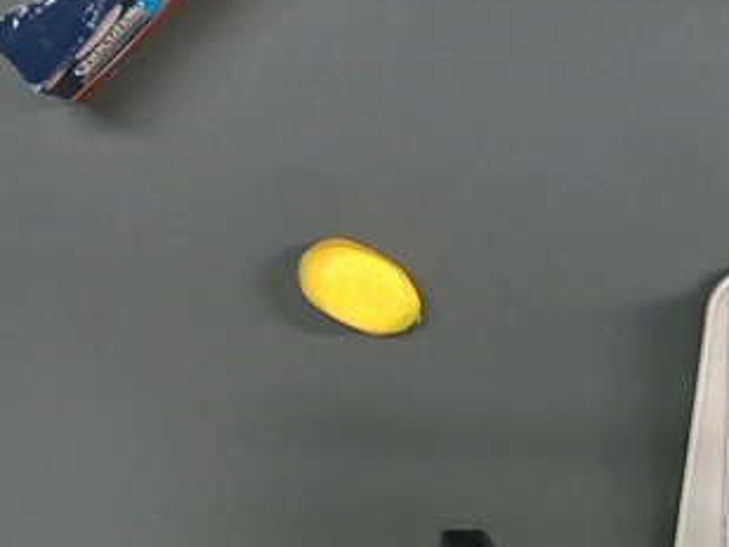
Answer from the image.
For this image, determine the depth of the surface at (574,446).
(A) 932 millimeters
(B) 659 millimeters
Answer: (B)
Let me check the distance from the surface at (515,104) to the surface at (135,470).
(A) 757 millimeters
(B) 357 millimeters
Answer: (B)
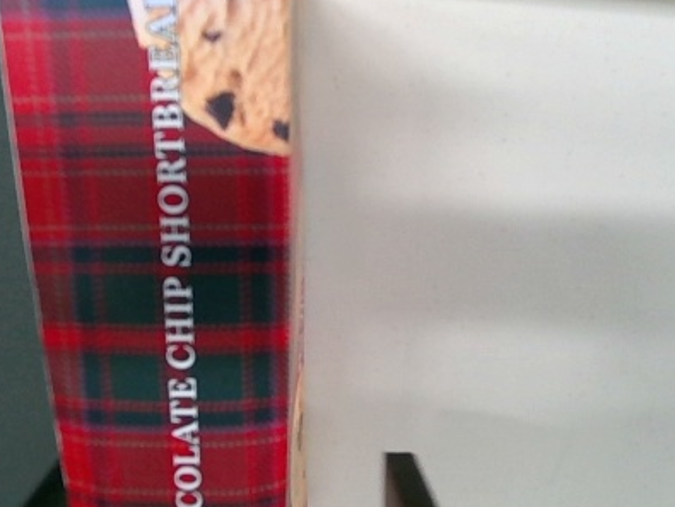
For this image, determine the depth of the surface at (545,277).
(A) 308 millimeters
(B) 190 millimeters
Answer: (B)
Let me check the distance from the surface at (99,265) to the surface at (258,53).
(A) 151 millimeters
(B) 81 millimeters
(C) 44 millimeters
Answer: (C)
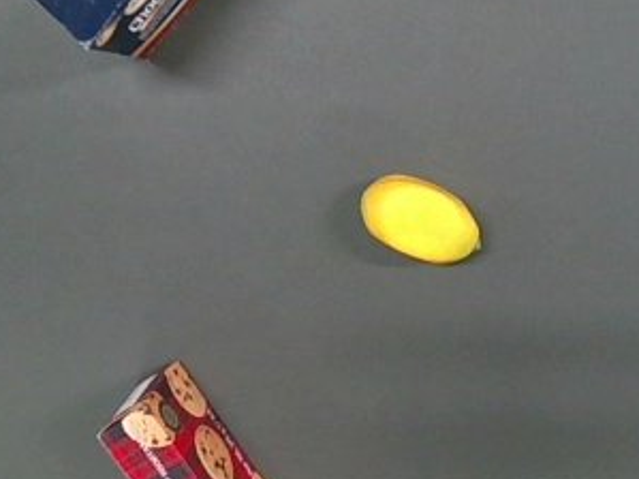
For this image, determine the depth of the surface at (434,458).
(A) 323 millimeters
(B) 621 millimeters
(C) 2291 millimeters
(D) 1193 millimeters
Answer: (B)
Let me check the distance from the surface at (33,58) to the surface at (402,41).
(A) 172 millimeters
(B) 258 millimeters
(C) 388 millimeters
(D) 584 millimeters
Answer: (B)
